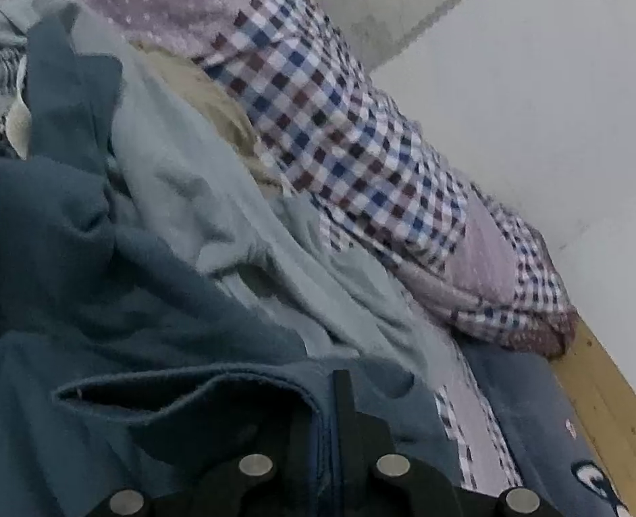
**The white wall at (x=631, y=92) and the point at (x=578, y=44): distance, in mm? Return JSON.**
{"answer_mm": 338}

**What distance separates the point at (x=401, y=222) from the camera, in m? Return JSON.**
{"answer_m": 0.789}

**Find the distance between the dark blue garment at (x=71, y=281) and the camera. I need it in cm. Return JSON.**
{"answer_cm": 15.6}

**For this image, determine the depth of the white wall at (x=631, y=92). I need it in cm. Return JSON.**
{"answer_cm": 116.3}

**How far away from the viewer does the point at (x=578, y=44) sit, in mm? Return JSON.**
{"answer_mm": 1073}

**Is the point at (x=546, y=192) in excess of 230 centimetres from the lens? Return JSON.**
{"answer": false}

